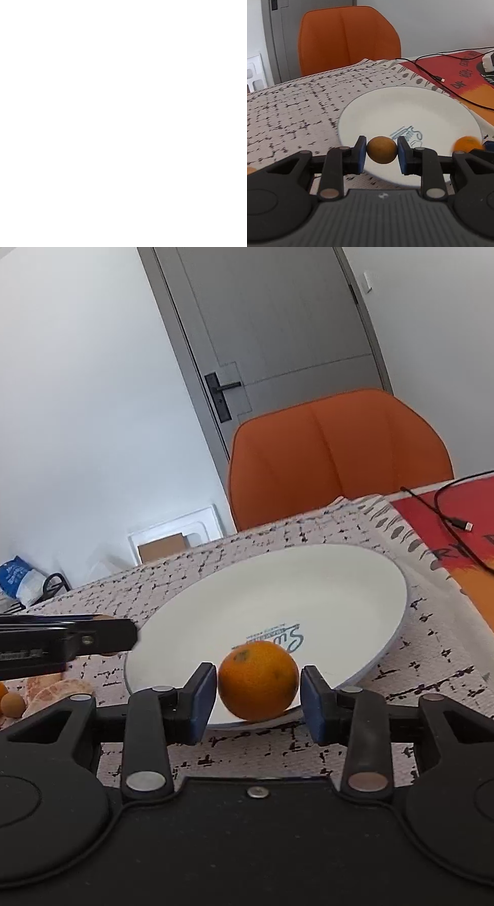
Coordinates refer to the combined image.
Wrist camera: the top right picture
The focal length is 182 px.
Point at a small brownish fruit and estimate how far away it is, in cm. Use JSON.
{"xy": [381, 150], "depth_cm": 12.9}
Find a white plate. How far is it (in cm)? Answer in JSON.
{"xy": [433, 105], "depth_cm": 31.3}
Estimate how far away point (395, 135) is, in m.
0.273
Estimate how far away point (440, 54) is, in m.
0.654
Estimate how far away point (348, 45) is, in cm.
76.7
